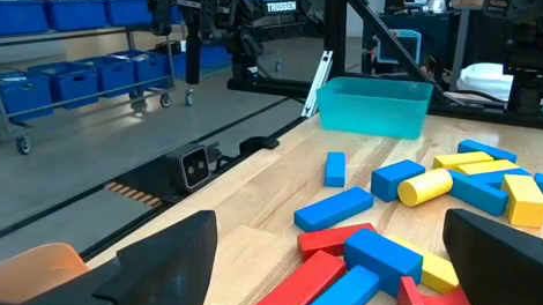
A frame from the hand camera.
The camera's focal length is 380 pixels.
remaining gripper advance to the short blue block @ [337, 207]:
0.27 m
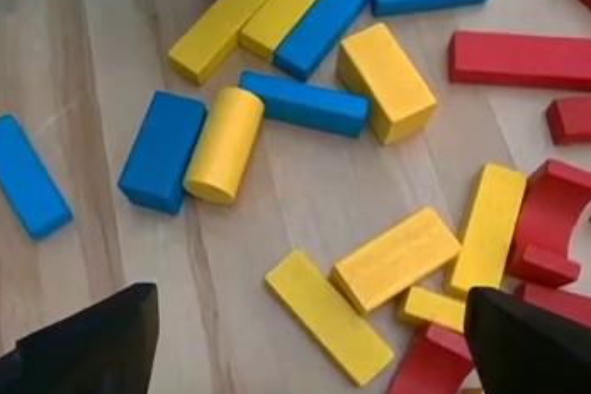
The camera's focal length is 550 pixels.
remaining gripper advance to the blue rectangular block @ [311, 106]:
0.22 m
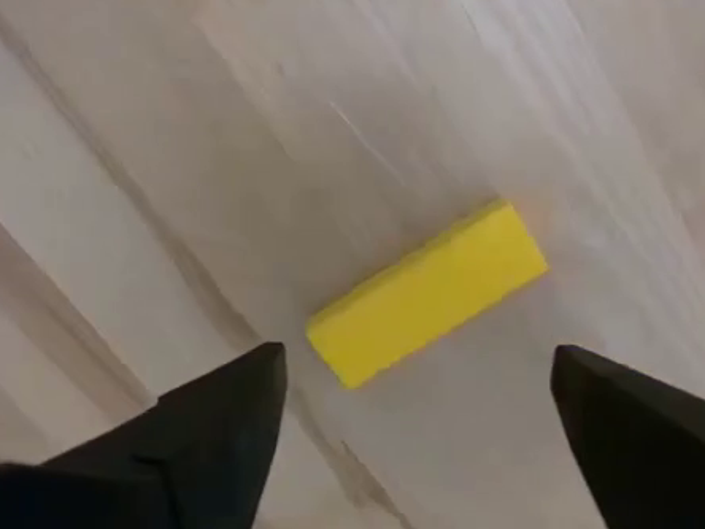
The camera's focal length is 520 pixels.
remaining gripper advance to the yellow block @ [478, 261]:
0.04 m
